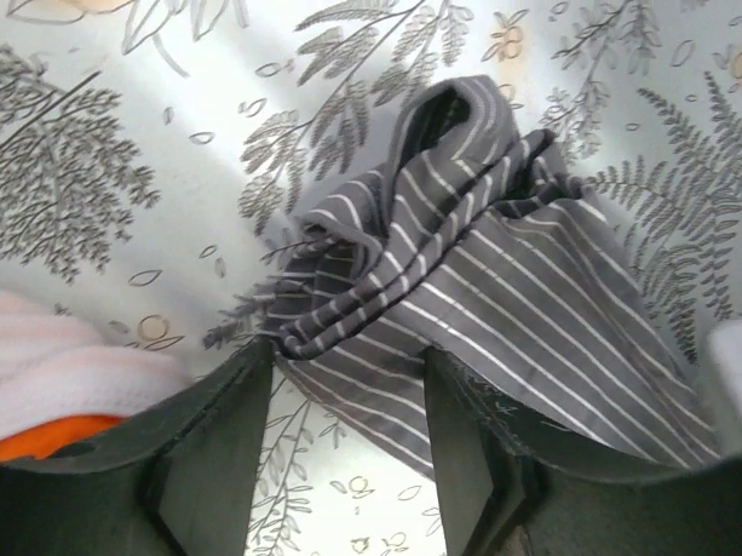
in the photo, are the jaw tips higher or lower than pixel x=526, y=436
In the photo, the jaw tips appear higher than pixel x=526, y=436.
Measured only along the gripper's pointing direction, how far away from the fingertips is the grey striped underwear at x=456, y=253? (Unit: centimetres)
Close to 1.8 cm.
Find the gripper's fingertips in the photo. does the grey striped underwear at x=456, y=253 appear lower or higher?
In the photo, the grey striped underwear at x=456, y=253 appears higher than the gripper's fingertips.
